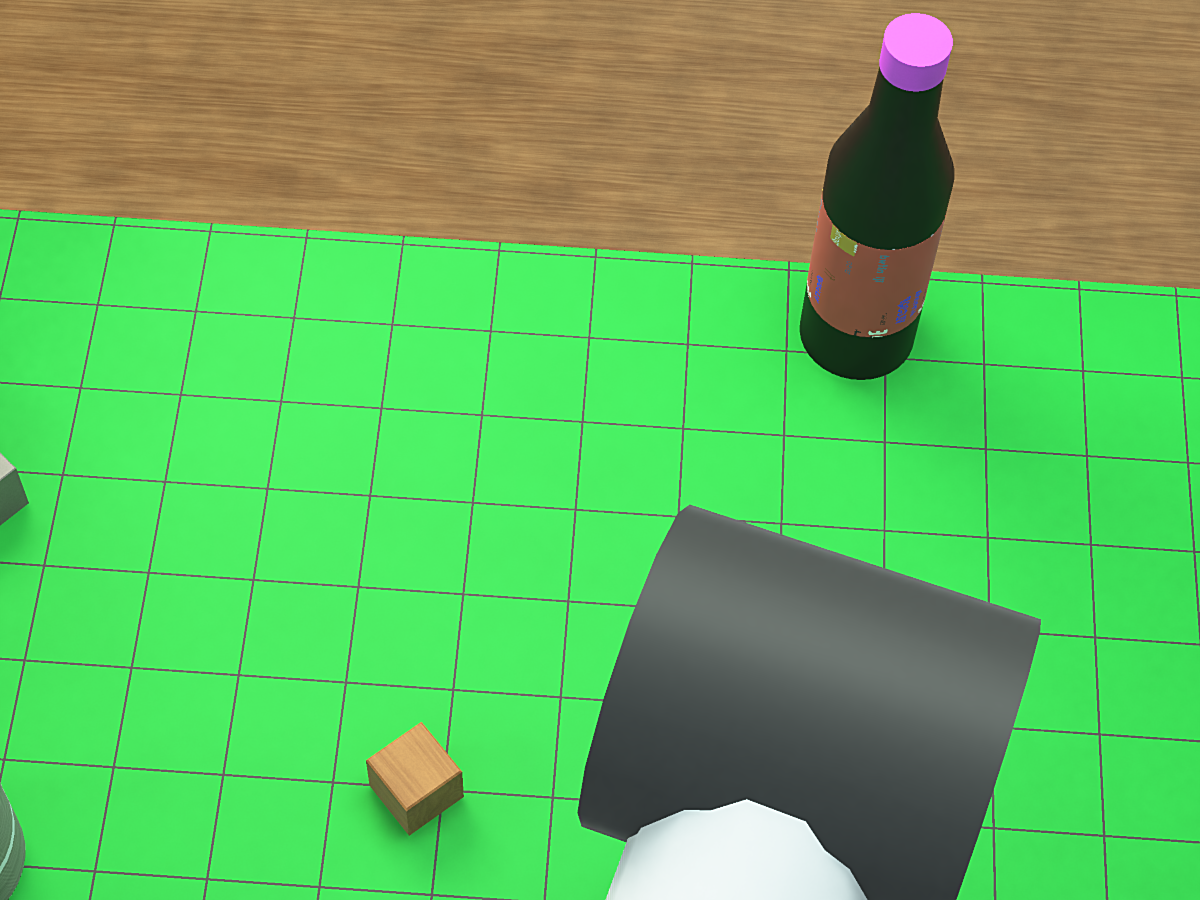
1. camera distance: the spot at <983, 94> less than the spot at <893, 557>? (Y/N)
N
2. Using depth, how far is the cube seen at <415, 778> from the bottle seen at <882, 212>?
~337 millimetres
3. Camera-to-cube seen at <415, 778> range?
~1087 millimetres
